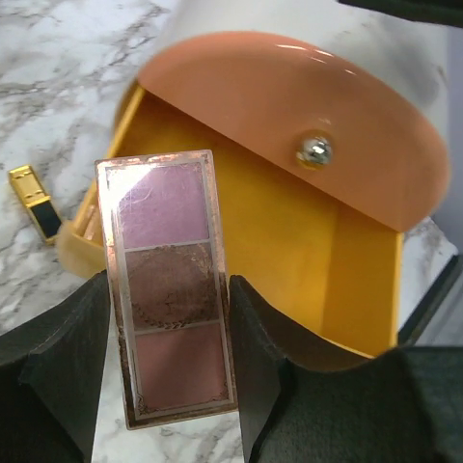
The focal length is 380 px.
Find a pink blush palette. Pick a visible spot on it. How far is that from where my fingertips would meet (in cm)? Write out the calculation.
Where the fingertips would meet: pixel (170, 284), depth: about 14.9 cm
Pink blush palette: pixel (157, 200), depth: about 15.2 cm
Ahead = object depth - fingertip depth = 15.2 - 14.9 = 0.3 cm
Right of the fingertips: about -0.5 cm
Down from the fingertips: about -3.3 cm
Total distance = sqrt(ahead^2 + right^2 + down^2) = sqrt(0.3^2 + (-0.5)^2 + (-3.3)^2) = 3.4 cm
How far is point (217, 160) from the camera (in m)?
0.329
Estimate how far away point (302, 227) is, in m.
0.339
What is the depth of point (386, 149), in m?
0.211
